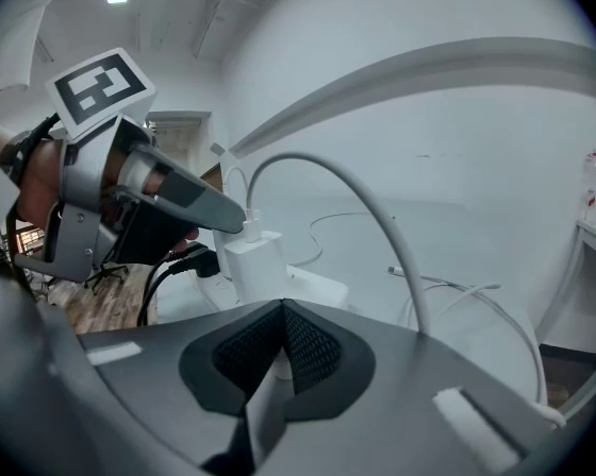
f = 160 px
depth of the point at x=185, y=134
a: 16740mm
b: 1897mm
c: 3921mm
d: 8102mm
c
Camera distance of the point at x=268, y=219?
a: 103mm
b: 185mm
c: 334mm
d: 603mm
d
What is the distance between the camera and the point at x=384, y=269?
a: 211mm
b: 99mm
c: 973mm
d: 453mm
a
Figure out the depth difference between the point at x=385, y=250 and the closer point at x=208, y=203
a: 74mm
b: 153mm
b
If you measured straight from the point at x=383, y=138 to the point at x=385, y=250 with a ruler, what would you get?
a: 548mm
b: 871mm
b
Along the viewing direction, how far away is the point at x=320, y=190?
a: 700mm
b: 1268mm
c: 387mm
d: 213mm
b
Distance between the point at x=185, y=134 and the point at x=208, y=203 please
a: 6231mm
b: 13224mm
a
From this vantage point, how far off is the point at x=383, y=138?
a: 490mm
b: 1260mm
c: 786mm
c
